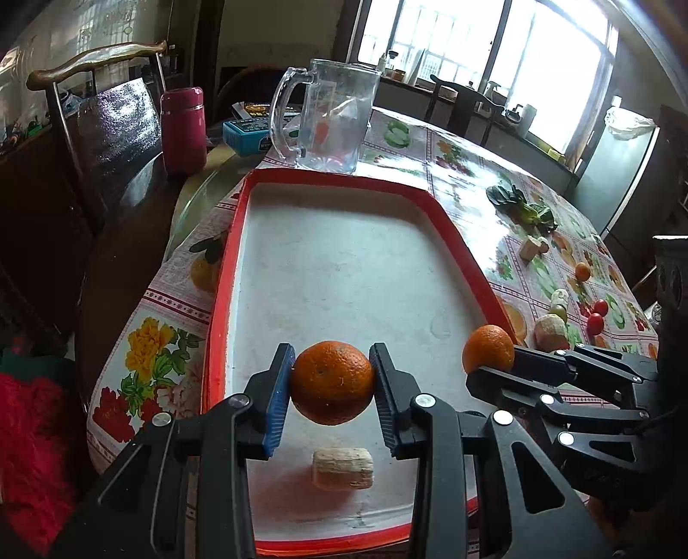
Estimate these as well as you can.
<question>How much distance separates the camera from pixel (528, 170) (cm)? A rough figure will do.</question>
<answer>128</answer>
<question>Estimate the true distance between pixel (195, 275) and pixel (508, 235). (in cm) A rough figure will do.</question>
<answer>41</answer>
<question>How much distance separates the camera from pixel (211, 289) (cm)? A rough figure will do.</question>
<answer>18</answer>
<question>Looking at this photo, what's the depth of pixel (508, 235) (cm)? A rough figure will do.</question>
<answer>34</answer>
<question>Depth to pixel (184, 465), please. (in cm) A rough figure will do.</question>
<answer>6</answer>
<question>what's the gap in depth from pixel (195, 275) to pixel (263, 231)
(in cm) A rough figure will do.</question>
<answer>4</answer>
<question>For this image, determine the depth of pixel (328, 463). (in cm) A rough figure will do.</question>
<answer>10</answer>
